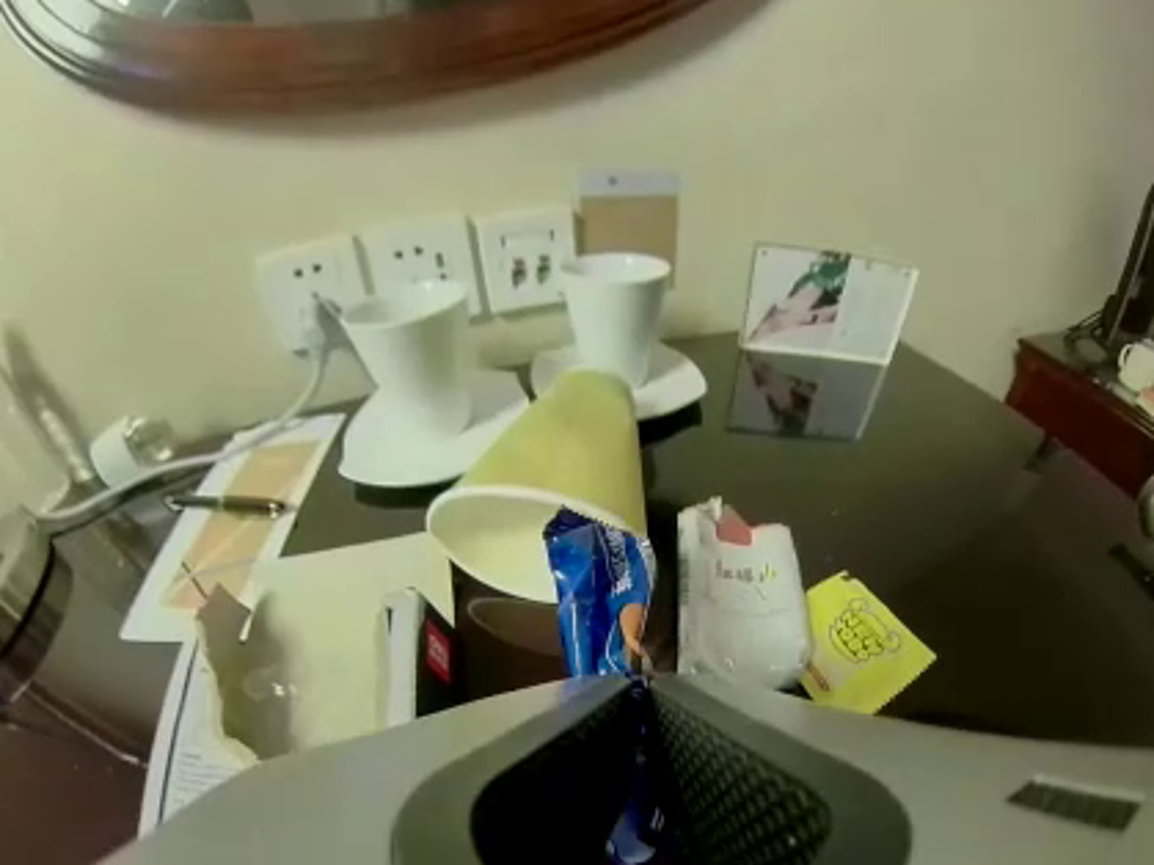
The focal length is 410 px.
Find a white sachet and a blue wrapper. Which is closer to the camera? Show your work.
White sachet: at (736, 596), depth ~ 18.8 cm
Blue wrapper: at (599, 590), depth ~ 12.9 cm
Depths: 12.9 < 18.8
Answer: blue wrapper
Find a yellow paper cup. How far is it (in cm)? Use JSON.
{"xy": [552, 491], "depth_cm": 15.8}
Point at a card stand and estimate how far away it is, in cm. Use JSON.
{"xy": [819, 342], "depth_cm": 41.9}
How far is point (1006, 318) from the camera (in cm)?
71.6
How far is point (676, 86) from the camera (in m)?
0.302
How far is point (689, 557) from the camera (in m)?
0.191
